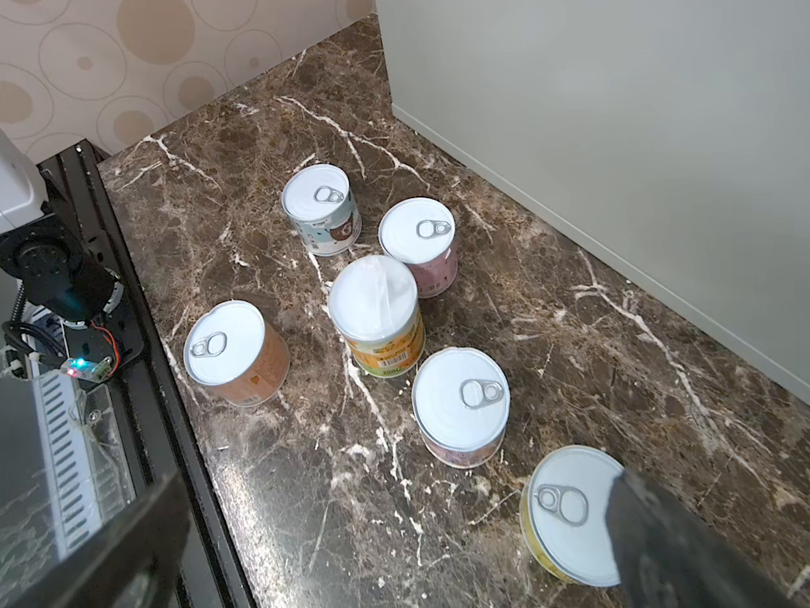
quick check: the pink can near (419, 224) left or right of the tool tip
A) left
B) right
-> B
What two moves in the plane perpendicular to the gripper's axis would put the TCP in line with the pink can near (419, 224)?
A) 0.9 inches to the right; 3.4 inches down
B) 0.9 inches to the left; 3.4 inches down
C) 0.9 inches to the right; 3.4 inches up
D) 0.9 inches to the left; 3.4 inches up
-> A
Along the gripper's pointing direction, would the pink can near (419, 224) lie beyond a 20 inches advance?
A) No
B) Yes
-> A
